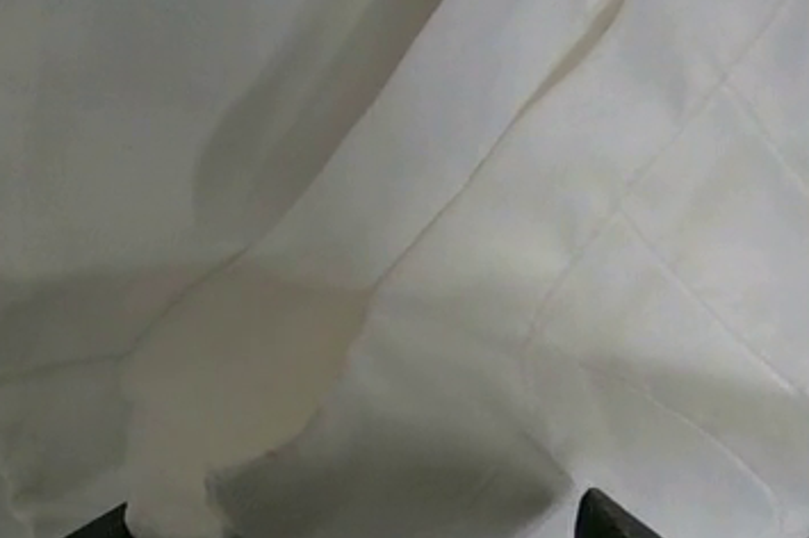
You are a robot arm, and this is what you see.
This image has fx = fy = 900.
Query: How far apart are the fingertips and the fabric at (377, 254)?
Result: 0.051 meters
